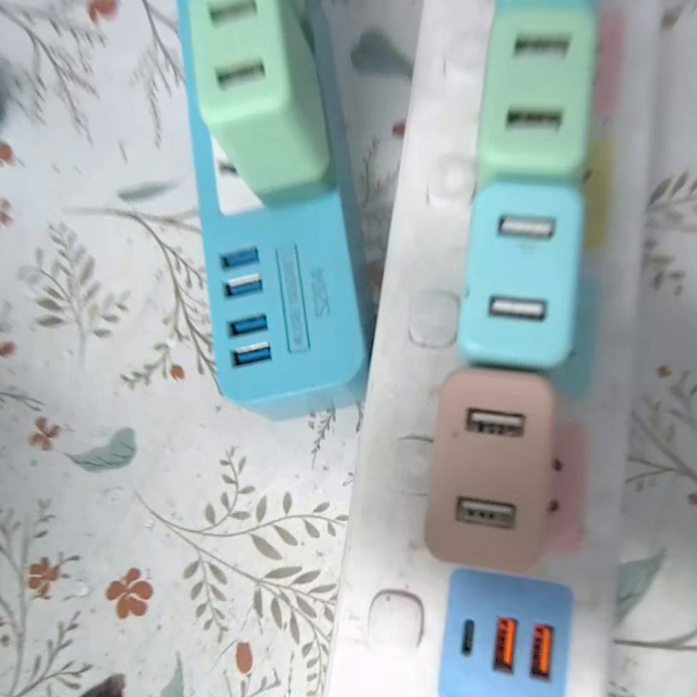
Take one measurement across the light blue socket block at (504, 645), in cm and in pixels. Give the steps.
Real size ≈ 3.4 cm
Endpoints: (443, 637), (568, 654)
Apparent size = √((568 − 443)² + (654 − 637)²) = 126 px
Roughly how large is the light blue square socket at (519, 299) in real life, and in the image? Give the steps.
Real size ≈ 4.0 cm
Endpoints: (513, 367), (530, 182)
Apparent size = √((530 − 513)² + (367 − 182)²) = 186 px
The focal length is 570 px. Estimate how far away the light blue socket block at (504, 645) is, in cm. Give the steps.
Distance = focal length × real size / apparent size = 570 × 3.4 / 126 = 15.4 cm
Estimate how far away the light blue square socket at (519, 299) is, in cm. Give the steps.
Distance = focal length × real size / apparent size = 570 × 4.0 / 186 = 12.3 cm
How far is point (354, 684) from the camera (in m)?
0.161
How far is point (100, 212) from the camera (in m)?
0.234
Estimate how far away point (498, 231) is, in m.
0.130
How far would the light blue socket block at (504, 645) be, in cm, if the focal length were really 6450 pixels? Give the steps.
Distance = focal length × real size / apparent size = 6450 × 3.4 / 126 = 174.0 cm
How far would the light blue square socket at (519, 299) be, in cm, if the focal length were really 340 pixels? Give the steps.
Distance = focal length × real size / apparent size = 340 × 4.0 / 186 = 7.3 cm
